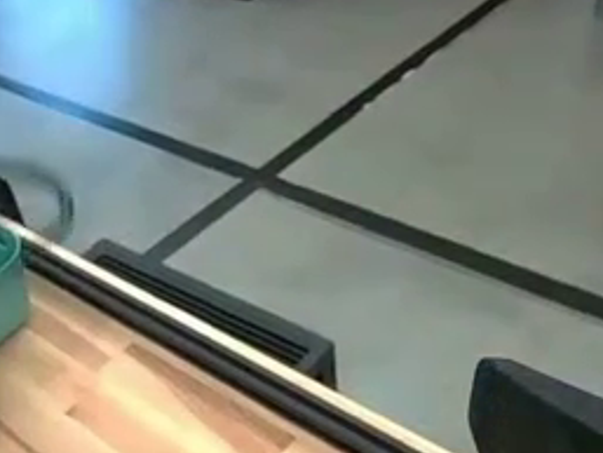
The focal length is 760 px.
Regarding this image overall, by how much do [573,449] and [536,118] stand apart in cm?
246.1

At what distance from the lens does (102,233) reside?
217.4 cm

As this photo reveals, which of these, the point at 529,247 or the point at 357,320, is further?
the point at 529,247

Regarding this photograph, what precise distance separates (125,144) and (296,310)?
1.026 m

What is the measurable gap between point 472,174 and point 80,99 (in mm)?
1470

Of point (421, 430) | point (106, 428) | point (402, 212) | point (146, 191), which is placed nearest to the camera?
point (106, 428)

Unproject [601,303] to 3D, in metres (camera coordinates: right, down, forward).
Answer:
(0.651, 0.174, 1.813)

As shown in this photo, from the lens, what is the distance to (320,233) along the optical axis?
2.091 meters

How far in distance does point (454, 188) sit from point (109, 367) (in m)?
1.695

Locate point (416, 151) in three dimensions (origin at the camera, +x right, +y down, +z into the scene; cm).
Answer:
(32.5, -21.8, 235.4)

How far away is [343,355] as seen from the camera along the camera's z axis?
1.738 metres

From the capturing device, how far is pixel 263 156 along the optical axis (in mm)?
2420

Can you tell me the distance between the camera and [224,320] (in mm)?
1075

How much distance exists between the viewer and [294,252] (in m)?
2.036

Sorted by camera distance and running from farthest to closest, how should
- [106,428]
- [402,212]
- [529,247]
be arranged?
[402,212]
[529,247]
[106,428]

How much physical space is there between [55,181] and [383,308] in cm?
118.9

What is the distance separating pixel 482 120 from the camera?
2.459 metres

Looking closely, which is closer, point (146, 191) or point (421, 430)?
point (421, 430)

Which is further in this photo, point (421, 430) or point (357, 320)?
point (357, 320)

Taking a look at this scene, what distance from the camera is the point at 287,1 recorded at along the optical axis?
3337mm

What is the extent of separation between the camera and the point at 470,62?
2745mm

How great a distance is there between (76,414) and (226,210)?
1.645 m

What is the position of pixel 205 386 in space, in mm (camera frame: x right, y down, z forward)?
(-77, 126, 596)
